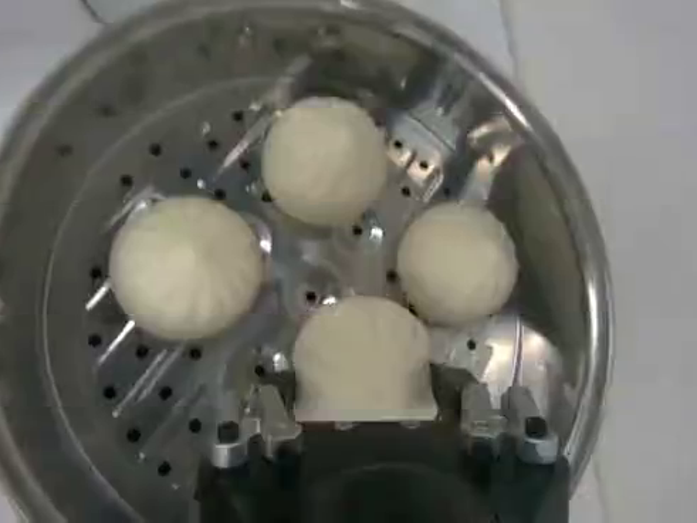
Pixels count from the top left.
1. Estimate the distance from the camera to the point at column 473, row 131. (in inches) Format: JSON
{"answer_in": 11.2}
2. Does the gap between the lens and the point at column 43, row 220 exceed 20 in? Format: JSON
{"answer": false}
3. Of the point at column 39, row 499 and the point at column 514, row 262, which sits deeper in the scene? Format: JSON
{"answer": "point at column 514, row 262"}
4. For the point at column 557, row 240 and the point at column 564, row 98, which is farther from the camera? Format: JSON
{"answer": "point at column 564, row 98"}
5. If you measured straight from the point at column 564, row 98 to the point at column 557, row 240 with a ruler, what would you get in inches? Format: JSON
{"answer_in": 14.4}
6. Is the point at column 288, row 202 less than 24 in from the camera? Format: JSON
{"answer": true}
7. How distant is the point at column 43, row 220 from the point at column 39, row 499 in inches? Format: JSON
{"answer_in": 5.1}
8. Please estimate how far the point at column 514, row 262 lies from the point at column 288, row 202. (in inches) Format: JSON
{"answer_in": 5.2}
